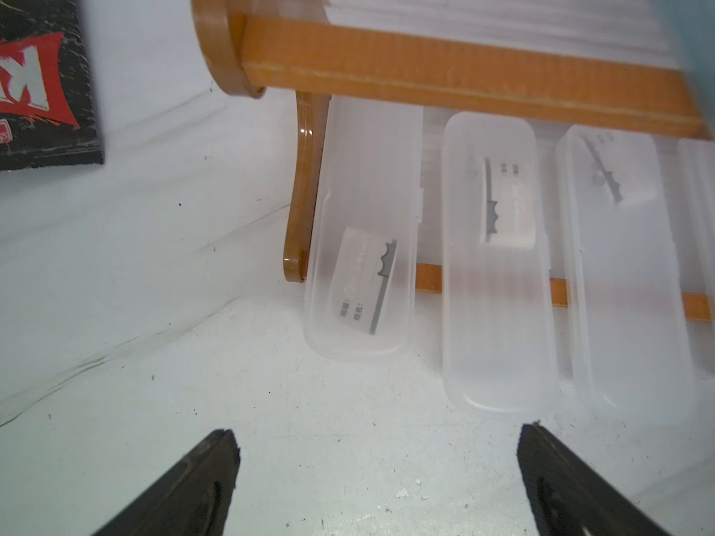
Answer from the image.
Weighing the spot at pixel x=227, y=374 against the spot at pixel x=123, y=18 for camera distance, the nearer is the spot at pixel x=227, y=374.
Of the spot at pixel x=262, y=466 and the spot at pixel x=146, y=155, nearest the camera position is the spot at pixel x=262, y=466.
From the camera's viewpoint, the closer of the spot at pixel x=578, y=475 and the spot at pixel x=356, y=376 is the spot at pixel x=578, y=475.
